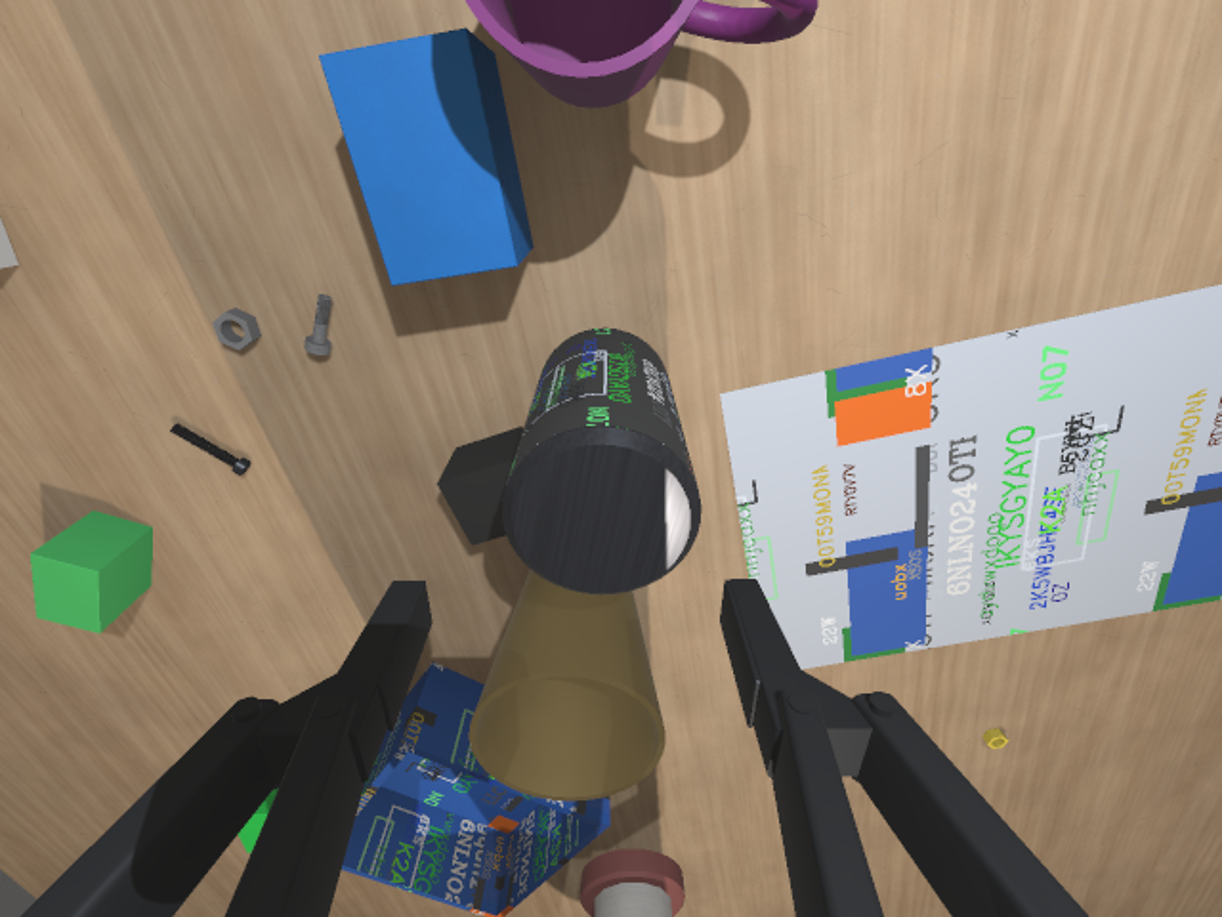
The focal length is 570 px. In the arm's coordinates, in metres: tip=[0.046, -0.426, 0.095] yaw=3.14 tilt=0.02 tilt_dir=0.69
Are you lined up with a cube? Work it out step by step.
Cube: pixel (480, 484)
Spot straight below the gripper: (583, 505)
Offset right in the picture ≈ -0.054 m
Offset up in the picture ≈ -0.042 m, ignoring height (the point only appears above the landing spot because of the viewpoint)
Picture right, in the arm's axes = (cos(yaw), sin(yaw)) = (cos(3.14), sin(3.14)) = (-1.000, 0.002)
Picture up, in the arm's axes = (-sin(yaw), cos(yaw)) = (-0.002, -1.000)
Move = offset right · picture right + offset up · picture up = -0.054 · (-1.000, 0.002) + (-0.042) · (-0.002, -1.000) = (0.054, 0.042) m
Target = tip + move = (0.046, -0.426) + (0.054, 0.042) = (0.100, -0.384) m
Length of the move = √(0.054² + 0.042²) = 0.068 m
Lined up (within 0.02 m)? 0.068 ≥ 0.02, so no
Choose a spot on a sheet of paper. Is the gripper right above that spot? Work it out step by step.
Sheet of paper: pixel (988, 482)
Spot straight below the gripper: (583, 505)
Offset right in the picture ≈ 0.219 m
Offset up in the picture ≈ -0.062 m, ignoring height (the point only appears above the landing spot because of the viewpoint)
Picture right, in the arm's axes = (cos(yaw), sin(yaw)) = (cos(3.14), sin(3.14)) = (-1.000, 0.002)
Picture up, in the arm's axes = (-sin(yaw), cos(yaw)) = (-0.002, -1.000)
Move = offset right · picture right + offset up · picture up = 0.219 · (-1.000, 0.002) + (-0.062) · (-0.002, -1.000) = (-0.219, 0.062) m
Target = tip + move = (0.046, -0.426) + (-0.219, 0.062) = (-0.173, -0.364) m
Length of the move = √((-0.219)² + 0.062²) = 0.228 m
Lined up (within 0.02 m)? 0.228 ≥ 0.02, so no
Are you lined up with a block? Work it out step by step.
Block: pixel (432, 153)
Spot straight below the gripper: (583, 505)
Offset right in the picture ≈ -0.054 m
Offset up in the picture ≈ 0.099 m
Picture right, in the arm's axes = (cos(yaw), sin(yaw)) = (cos(3.14), sin(3.14)) = (-1.000, 0.002)
Picture up, in the arm's axes = (-sin(yaw), cos(yaw)) = (-0.002, -1.000)
Move = offset right · picture right + offset up · picture up = -0.054 · (-1.000, 0.002) + 0.099 · (-0.002, -1.000) = (0.054, -0.099) m
Target = tip + move = (0.046, -0.426) + (0.054, -0.099) = (0.100, -0.525) m
Length of the move = √(0.054² + (-0.099)²) = 0.113 m
Lined up (within 0.02 m)? 0.113 ≥ 0.02, so no
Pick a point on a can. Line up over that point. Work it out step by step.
Can: pixel (602, 470)
Spot straight below the gripper: (583, 505)
Offset right in the picture ≈ 0.006 m
Offset up in the picture ≈ 0.012 m
Picture right, in the arm's axes = (cos(yaw), sin(yaw)) = (cos(3.14), sin(3.14)) = (-1.000, 0.002)
Picture up, in the arm's axes = (-sin(yaw), cos(yaw)) = (-0.002, -1.000)
Move = offset right · picture right + offset up · picture up = 0.006 · (-1.000, 0.002) + 0.012 · (-0.002, -1.000) = (-0.006, -0.012) m
Target = tip + move = (0.046, -0.426) + (-0.006, -0.012) = (0.040, -0.438) m
Length of the move = √((-0.006)² + (-0.012)²) = 0.013 m
Already lined up (within 0.02 m)? 0.013 < 0.02, so yes
